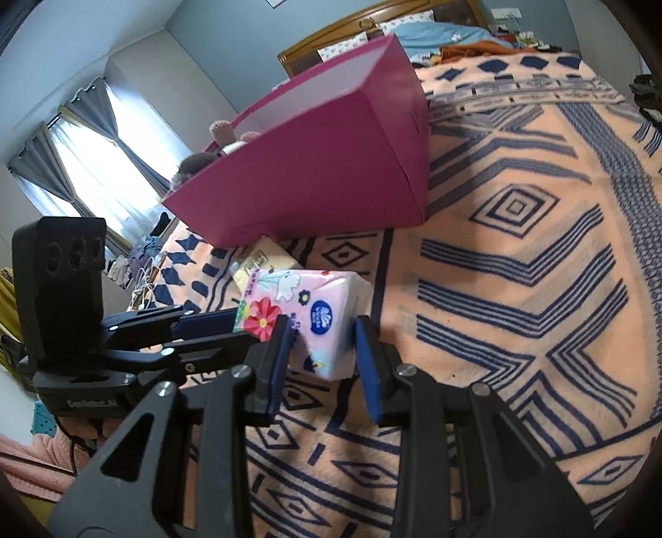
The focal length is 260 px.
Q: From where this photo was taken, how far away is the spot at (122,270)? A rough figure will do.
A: 170 centimetres.
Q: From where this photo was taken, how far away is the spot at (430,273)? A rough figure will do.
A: 15 centimetres.
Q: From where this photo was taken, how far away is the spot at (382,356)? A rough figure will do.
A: 9 centimetres.
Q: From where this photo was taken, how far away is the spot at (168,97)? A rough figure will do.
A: 184 centimetres.
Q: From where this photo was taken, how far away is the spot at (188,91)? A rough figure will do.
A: 198 centimetres.
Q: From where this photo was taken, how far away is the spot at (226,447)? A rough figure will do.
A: 5 centimetres.
